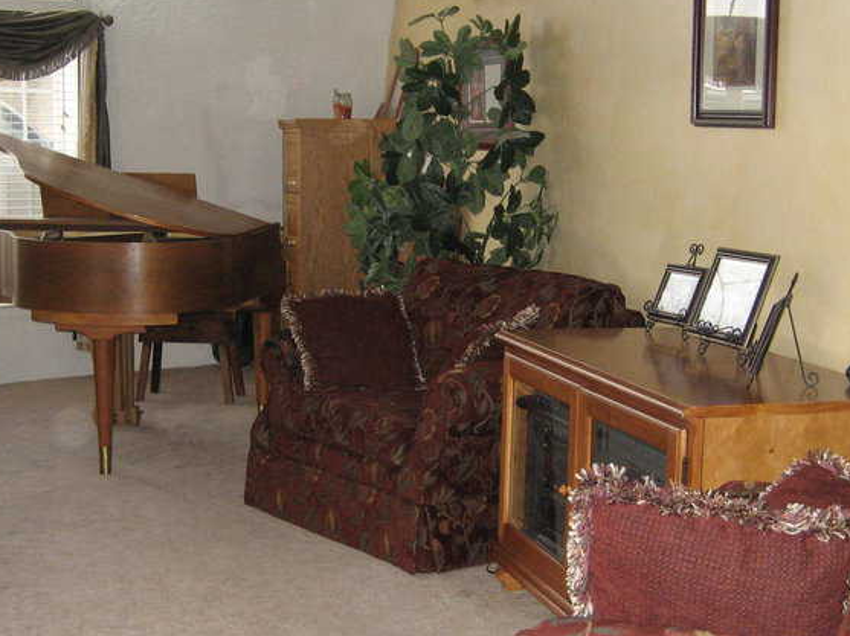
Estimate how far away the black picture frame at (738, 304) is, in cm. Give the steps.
Edges: (750, 251), (715, 342)
Physical size ≈ 27.3 cm
Apparent size = √((750 − 715)² + (342 − 251)²) = 97 px
Focal length ≈ 1310 px
Distance from the camera = focal length × physical size / apparent size = 1310 × 27.3 / 97 = 368.7 cm
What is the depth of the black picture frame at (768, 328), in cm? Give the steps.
Edges: (796, 272), (746, 377)
Physical size ≈ 29.6 cm
Apparent size = √((796 − 746)² + (377 − 272)²) = 116 px
Distance from the camera = focal length × physical size / apparent size = 1310 × 29.6 / 116 = 334.3 cm
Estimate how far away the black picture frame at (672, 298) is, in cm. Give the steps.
Edges: (688, 265), (665, 322)
Physical size ≈ 18.8 cm
Apparent size = √((688 − 665)² + (322 − 265)²) = 61 px
Distance from the camera = focal length × physical size / apparent size = 1310 × 18.8 / 61 = 403.7 cm
